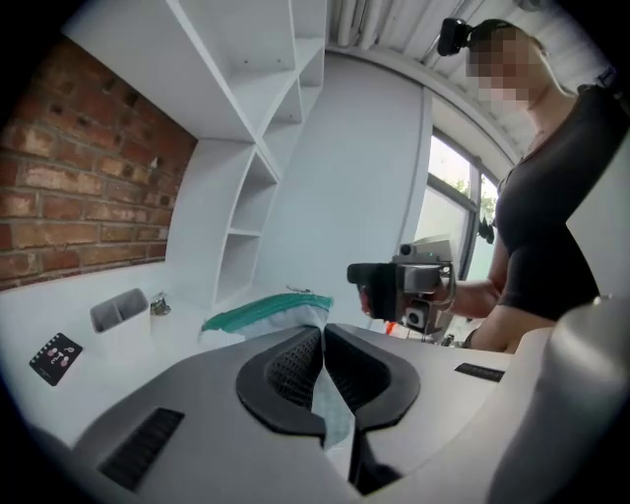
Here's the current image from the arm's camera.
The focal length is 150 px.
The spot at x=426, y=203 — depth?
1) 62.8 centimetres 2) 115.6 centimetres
2
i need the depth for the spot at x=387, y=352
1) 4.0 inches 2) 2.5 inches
2
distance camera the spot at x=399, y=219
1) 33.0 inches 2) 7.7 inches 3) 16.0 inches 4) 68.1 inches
1
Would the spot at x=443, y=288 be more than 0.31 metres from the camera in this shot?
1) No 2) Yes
1
